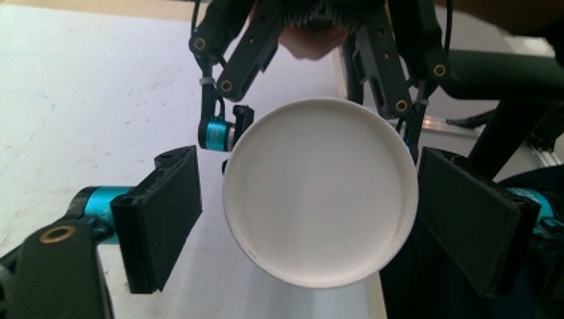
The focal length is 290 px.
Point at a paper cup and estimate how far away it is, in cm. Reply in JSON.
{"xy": [319, 182], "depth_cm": 8.9}
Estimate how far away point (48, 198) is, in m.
0.23
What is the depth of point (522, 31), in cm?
27.9
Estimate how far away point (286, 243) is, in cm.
8.6
